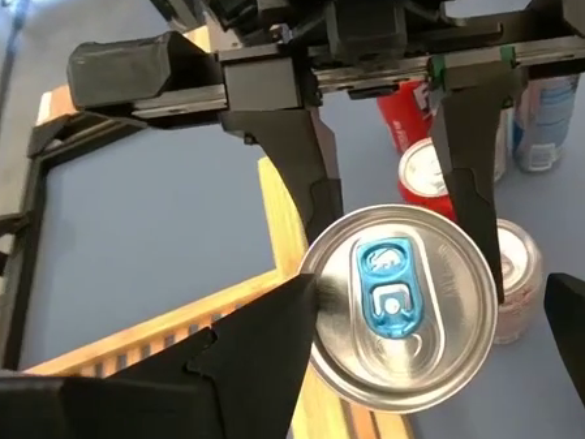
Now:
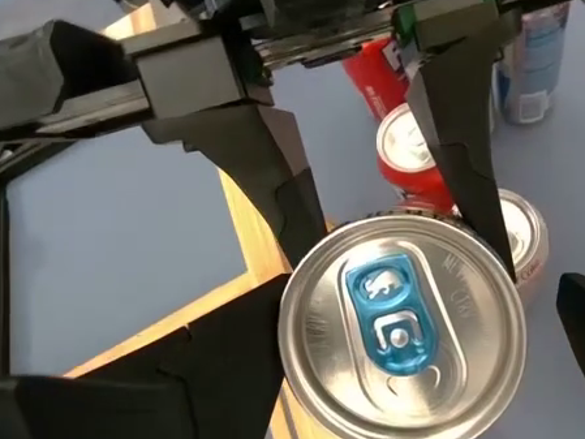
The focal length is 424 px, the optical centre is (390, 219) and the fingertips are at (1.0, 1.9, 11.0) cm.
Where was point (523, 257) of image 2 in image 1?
[517, 281]
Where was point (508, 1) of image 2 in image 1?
[524, 64]
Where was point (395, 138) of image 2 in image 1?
[415, 167]
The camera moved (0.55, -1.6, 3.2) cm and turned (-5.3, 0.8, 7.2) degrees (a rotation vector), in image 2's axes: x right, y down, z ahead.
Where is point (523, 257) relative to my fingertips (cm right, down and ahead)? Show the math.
Match in image 1: (517, 281)
Lens distortion: small
Corrected for the turn = (517, 281) rotated by (5.3, -0.8, -7.2) degrees = (514, 226)
Parallax in y = 226 − 257 = -31 px
Pixels from centre = 226 − 219 = 7 px
Depth = (focal length × move down − pixels from centre × move ahead) / parallax = (424 × (-1.6) − 7 × 3.2) / (-31) = (-678.4 − 22.4) / (-31) = -700.8 / (-31) = 22.6 cm
Right of the camera = (x − centre x) × depth / focal length = (523 − 390) × 22.6 / 424 = 7.1 cm
Down from the camera = (y − centre y) × depth / focal length = (257 − 219) × 22.6 / 424 = 2.0 cm
From the fingertips = (right, down, depth) − fingertips = (7.1, 2.0, 22.6) − (1.0, 1.9, 11.0) = (6.1, 0.1, 11.6) cm
Between the fingers? no
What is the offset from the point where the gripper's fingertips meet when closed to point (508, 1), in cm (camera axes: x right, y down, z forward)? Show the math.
Match in image 1: (524, 64)
Lens distortion: small
Corrected for the turn = (524, 64) rotated by (5.3, -0.8, -7.2) degrees = (499, 3)
Parallax in x = 499 − 508 = -9 px, too small to triangulate
Depth ≈ 10.8 cm
Right of the camera = (x − centre x) × depth / focal length = (508 − 390) × 10.8 / 424 = 3.0 cm
Down from the camera = (y − centre y) × depth / focal length = (1 − 219) × 10.8 / 424 = -5.6 cm
From the fingertips = (right, down, depth) − fingertips = (3.0, -5.6, 10.8) − (1.0, 1.9, 11.0) = (2.0, -7.5, -0.2) cm
Between the fingers? no
